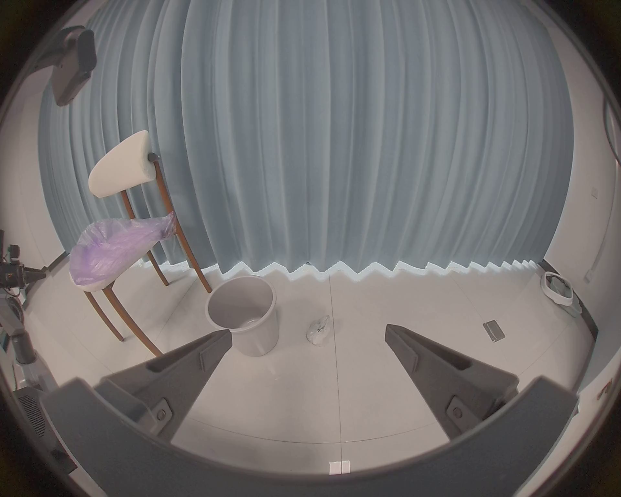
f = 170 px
[request] Which one is less deep in the scene, the point at (x=449, y=250) or the point at (x=189, y=314)?
[reply] The closer one is the point at (x=189, y=314).
[request] Which is at less depth: the point at (x=446, y=190) or the point at (x=376, y=393)?
[reply] Should be the point at (x=376, y=393).
[request] Compare the depth of the point at (x=447, y=271) and the point at (x=162, y=320). Which is farther?
[reply] It's the point at (x=447, y=271).
[request] Tell me how far into the scene the point at (x=387, y=319) sits, measured from the camera. Give it in centimetres.
[reply] 61 cm or so.
[request] Kindly provide the distance between the point at (x=446, y=190) and the point at (x=162, y=320). Give it in centimetres.
[reply] I get 148 cm.
